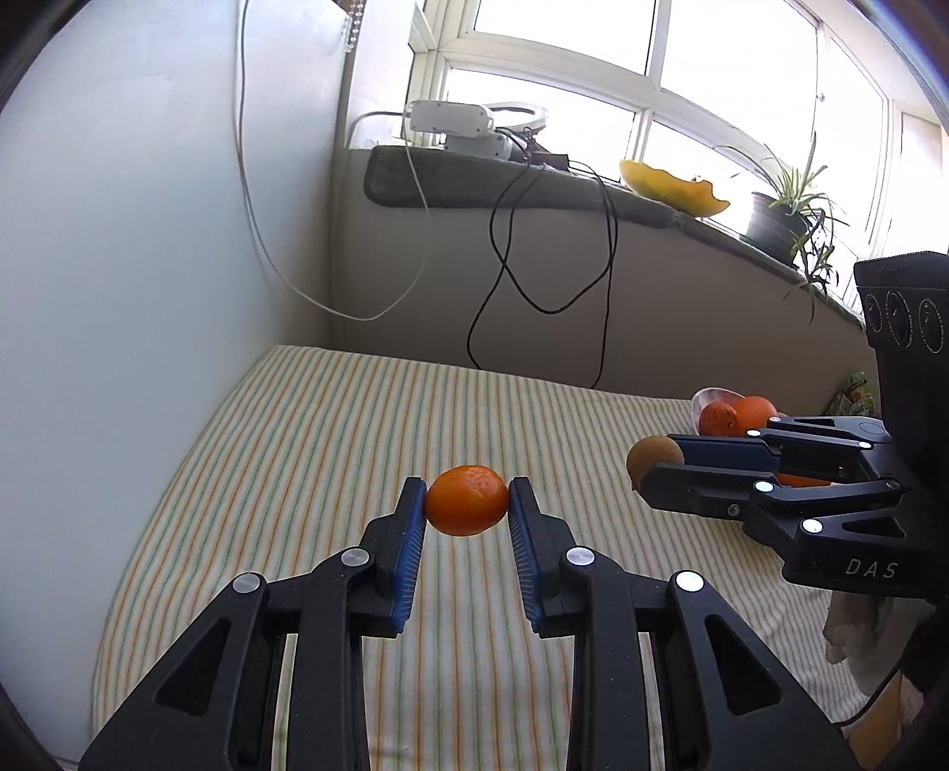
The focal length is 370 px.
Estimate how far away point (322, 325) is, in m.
0.48
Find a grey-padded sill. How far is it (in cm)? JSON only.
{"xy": [534, 190], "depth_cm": 40.1}
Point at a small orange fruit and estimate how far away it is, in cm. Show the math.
Position in the image: (468, 500)
Edge pixels: (459, 465), (471, 536)
Apparent size = √((471 − 459)² + (536 − 465)²) = 72 px
Physical size ≈ 2.3 cm
Distance = focal length × physical size ÷ apparent size = 370 × 2.3 ÷ 72 = 11.8 cm
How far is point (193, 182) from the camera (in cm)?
15.9
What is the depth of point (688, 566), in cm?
20.2
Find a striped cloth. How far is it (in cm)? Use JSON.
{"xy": [333, 427], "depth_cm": 26.0}
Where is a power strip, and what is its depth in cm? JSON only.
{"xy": [448, 116], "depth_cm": 38.6}
